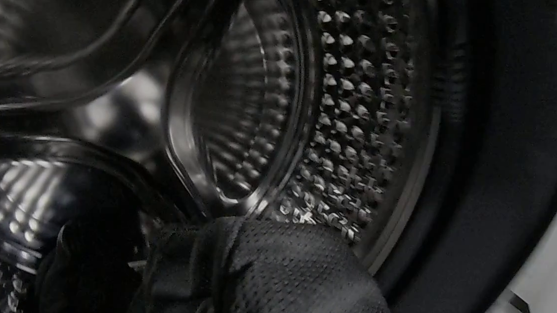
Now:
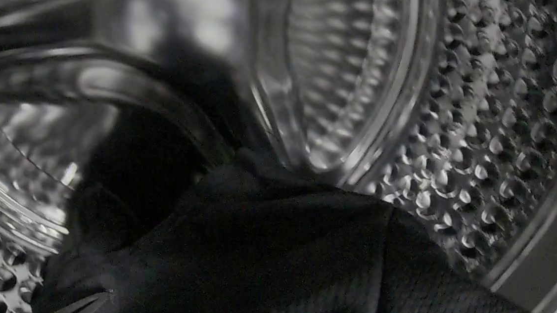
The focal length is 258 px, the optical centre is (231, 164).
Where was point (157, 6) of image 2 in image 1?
[104, 113]
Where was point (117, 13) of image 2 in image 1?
[77, 116]
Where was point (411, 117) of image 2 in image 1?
[299, 162]
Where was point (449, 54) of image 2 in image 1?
[326, 115]
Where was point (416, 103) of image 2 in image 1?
[302, 152]
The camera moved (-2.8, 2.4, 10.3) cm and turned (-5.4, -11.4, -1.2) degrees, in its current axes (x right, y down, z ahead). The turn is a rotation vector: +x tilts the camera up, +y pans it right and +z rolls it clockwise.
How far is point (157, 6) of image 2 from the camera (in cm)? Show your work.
Match in image 1: (104, 113)
Lens distortion: too large to triangulate
Estimated depth ≈ 14.5 cm
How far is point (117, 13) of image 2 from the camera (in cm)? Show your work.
Match in image 1: (77, 116)
Lens distortion: too large to triangulate
Estimated depth ≈ 14.2 cm
